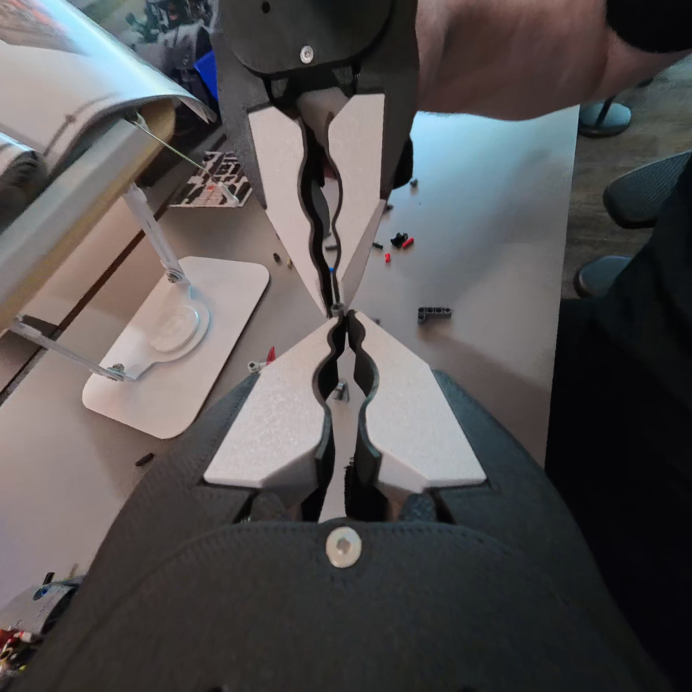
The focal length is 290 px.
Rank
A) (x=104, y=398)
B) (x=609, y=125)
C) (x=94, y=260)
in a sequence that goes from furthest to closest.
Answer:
(x=609, y=125) > (x=94, y=260) > (x=104, y=398)

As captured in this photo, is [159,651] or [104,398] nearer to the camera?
[159,651]

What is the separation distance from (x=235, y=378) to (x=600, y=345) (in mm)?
328

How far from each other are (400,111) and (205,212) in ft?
1.42

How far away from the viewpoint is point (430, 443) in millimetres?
72

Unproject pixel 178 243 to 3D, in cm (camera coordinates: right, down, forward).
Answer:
(-25.3, -15.5, 44.0)

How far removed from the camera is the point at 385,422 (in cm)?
7.7

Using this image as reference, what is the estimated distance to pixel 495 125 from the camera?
1.324ft

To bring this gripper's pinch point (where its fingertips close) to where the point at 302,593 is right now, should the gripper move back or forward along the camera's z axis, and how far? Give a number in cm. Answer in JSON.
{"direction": "back", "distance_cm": 10.8}

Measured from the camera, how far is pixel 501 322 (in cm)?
26.9

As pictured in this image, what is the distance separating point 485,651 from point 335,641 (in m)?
0.02

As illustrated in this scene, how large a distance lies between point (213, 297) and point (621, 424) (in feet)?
1.35

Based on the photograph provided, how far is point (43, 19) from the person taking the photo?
0.681ft

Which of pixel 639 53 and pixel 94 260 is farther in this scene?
pixel 94 260

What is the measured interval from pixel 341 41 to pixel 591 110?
2022 millimetres

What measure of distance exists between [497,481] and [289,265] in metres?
0.34

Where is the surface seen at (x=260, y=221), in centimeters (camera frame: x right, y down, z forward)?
(-12.4, -18.0, 42.1)

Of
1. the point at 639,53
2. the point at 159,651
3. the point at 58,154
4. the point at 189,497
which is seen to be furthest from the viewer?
the point at 639,53

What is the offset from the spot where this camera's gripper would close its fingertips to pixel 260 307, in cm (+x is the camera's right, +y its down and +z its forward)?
(-10.1, -3.0, 19.2)

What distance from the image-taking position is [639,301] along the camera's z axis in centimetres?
20.3

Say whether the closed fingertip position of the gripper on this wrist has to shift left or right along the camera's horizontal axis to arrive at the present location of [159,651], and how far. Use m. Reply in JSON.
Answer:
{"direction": "left", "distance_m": 0.025}

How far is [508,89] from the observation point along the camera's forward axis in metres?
0.22

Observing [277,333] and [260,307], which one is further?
[260,307]

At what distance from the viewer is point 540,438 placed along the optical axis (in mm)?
218

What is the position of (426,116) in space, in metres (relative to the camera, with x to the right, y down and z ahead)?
(0.125, -0.356, 0.450)

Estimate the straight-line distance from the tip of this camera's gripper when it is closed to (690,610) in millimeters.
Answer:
292

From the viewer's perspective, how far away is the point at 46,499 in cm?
28.6
